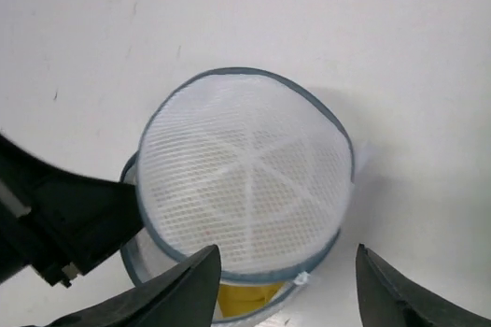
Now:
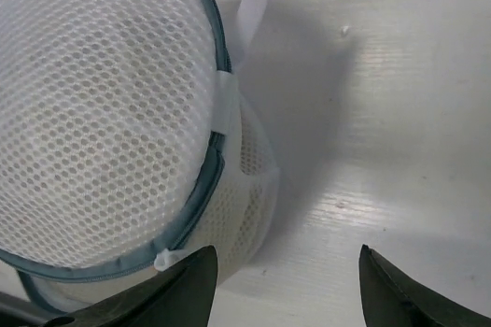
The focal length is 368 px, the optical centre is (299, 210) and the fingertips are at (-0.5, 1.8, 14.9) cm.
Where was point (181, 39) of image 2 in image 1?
[340, 161]
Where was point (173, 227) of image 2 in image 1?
[313, 259]
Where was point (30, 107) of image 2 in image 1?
[247, 169]
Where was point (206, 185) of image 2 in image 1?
[330, 244]
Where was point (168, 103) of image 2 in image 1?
[331, 191]
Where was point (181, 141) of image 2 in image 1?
[332, 213]
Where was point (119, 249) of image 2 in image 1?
[276, 265]
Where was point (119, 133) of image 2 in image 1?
[300, 199]
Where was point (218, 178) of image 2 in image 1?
[336, 242]
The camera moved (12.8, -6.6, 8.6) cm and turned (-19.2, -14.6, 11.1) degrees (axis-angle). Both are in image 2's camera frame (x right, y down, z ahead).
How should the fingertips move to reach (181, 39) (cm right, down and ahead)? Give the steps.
In image 1: (340, 161)
Lens distortion: small
Corrected for the turn = (340, 161) rotated by (19.2, 14.6, -11.1) degrees = (425, -3)
Disparity in x = 425 − 181 = 244 px
Pixels from centre = 425 − 299 = 126 px
Depth = (focal length × move right − pixels from centre × move ahead) / disparity = (368 × 12.8 − 126 × 8.6) / 244 = (4710.4 − 1083.6) / 244 = 3626.8 / 244 = 14.9 cm
Right of the camera = (x − centre x) × depth / focal length = (181 − 299) × 14.9 / 368 = -4.8 cm
Down from the camera = (y − centre y) × depth / focal length = (39 − 210) × 14.9 / 368 = -6.9 cm
From the fingertips = (right, down, depth) − fingertips = (-4.8, -6.9, 14.9) − (-0.5, 1.8, 14.9) = (-4.3, -8.7, 0.0) cm
Would the fingertips close on that exact spot? no
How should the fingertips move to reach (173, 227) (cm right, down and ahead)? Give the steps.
In image 1: (313, 259)
Lens distortion: small
Corrected for the turn = (313, 259) rotated by (19.2, 14.6, -11.1) degrees = (409, 120)
Disparity in x = 409 − 173 = 236 px
Pixels from centre = 409 − 299 = 110 px
Depth = (focal length × move right − pixels from centre × move ahead) / disparity = (368 × 12.8 − 110 × 8.6) / 236 = (4710.4 − 946) / 236 = 3764.4 / 236 = 16.0 cm
Right of the camera = (x − centre x) × depth / focal length = (173 − 299) × 16.0 / 368 = -5.5 cm
Down from the camera = (y − centre y) × depth / focal length = (227 − 210) × 16.0 / 368 = 0.7 cm
From the fingertips = (right, down, depth) − fingertips = (-5.5, 0.7, 16.0) − (-0.5, 1.8, 14.9) = (-5.0, -1.1, 1.1) cm
Would the fingertips close on that exact spot? maybe
